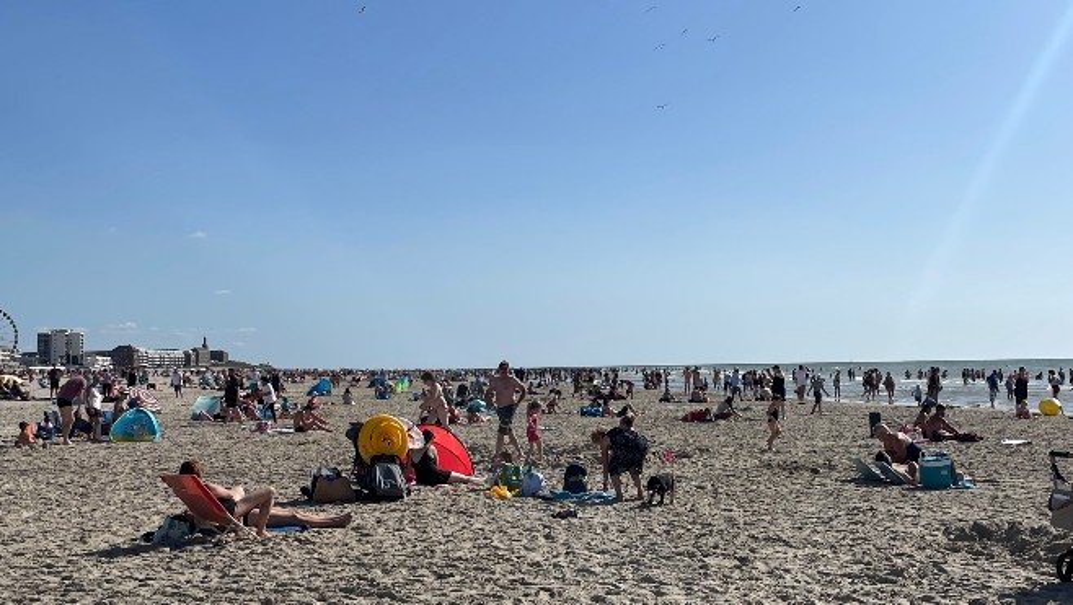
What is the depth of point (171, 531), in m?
7.164
